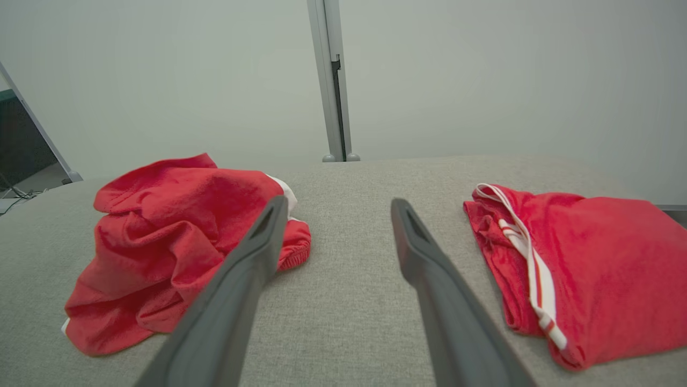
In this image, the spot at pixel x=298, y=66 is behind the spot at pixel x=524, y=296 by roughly 0.438 m.
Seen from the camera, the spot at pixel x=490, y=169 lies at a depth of 0.383 m.
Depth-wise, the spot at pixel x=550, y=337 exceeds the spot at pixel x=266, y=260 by 0.082 m.
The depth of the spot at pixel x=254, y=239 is 0.083 m.
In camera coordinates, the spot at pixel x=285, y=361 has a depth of 0.187 m.
